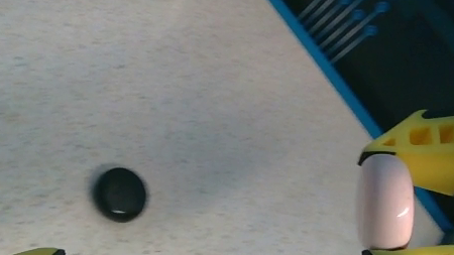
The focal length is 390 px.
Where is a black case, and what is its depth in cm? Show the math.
Position in the image: (119, 194)
Edge pixels: (104, 171), (135, 217)
Size in the image = √((135 - 104)² + (217 - 171)²) = 55 px
Actual size ≈ 4.8 cm
Distance = focal length · actual size / size in the image = 390 · 4.8 / 55 = 34.0 cm
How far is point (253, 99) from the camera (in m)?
0.55
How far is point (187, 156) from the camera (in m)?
0.43
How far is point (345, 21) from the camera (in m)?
0.72
